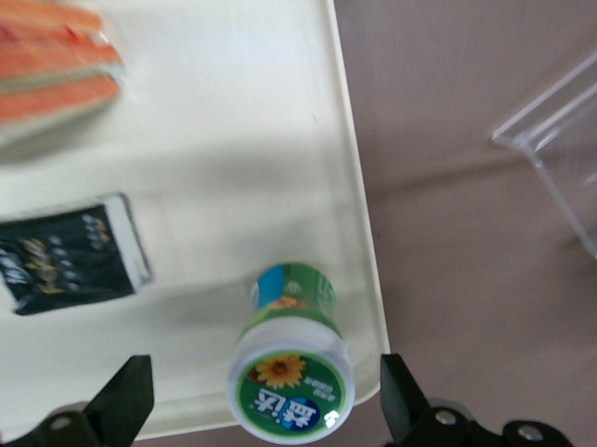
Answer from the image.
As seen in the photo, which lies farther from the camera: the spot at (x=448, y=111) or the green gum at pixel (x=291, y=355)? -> the spot at (x=448, y=111)
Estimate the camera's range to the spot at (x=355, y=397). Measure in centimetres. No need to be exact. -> 25 centimetres
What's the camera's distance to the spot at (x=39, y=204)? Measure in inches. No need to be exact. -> 9 inches
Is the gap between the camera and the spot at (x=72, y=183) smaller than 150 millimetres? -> no
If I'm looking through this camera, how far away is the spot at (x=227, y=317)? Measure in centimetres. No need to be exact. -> 24 centimetres
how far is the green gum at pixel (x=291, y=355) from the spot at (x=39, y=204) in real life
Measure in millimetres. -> 173 millimetres
